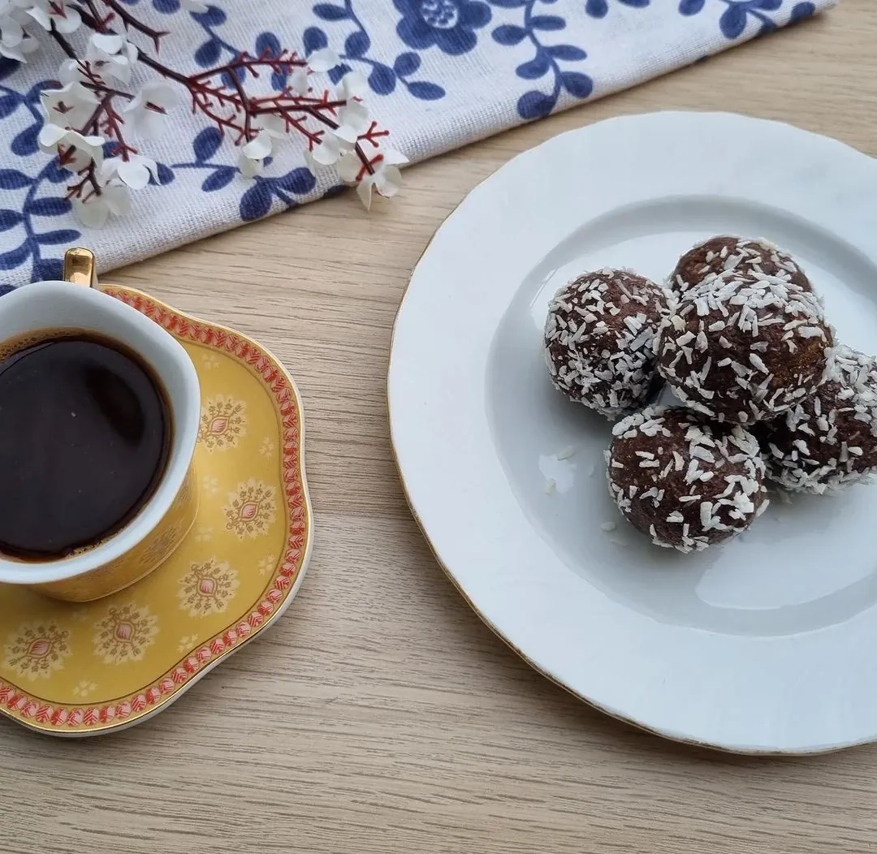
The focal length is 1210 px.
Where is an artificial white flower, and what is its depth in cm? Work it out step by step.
Position in the image: (71, 147)
Opposite edges: (39, 135), (102, 159)
Apparent span = √((102 − 39)² + (159 − 135)²) = 67 px
True span ≈ 1.9 cm
Distance = focal length × true span / apparent span = 1210 × 1.9 / 67 = 34.3 cm
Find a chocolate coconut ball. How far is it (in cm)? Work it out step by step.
Position in the image: (745, 348)
Opposite edges: (658, 359), (832, 338)
Apparent span = √((832 − 658)² + (359 − 338)²) = 175 px
True span ≈ 4.3 cm
Distance = focal length × true span / apparent span = 1210 × 4.3 / 175 = 29.7 cm
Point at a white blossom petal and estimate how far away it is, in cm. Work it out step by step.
Position in the image: (68, 105)
Opposite edges: (42, 105), (97, 105)
Apparent span = 97 − 42 = 55 px
True span ≈ 1.5 cm
Distance = focal length × true span / apparent span = 1210 × 1.5 / 55 = 33.0 cm
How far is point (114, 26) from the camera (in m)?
0.375
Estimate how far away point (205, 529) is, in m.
0.309
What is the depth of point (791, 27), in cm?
39.5
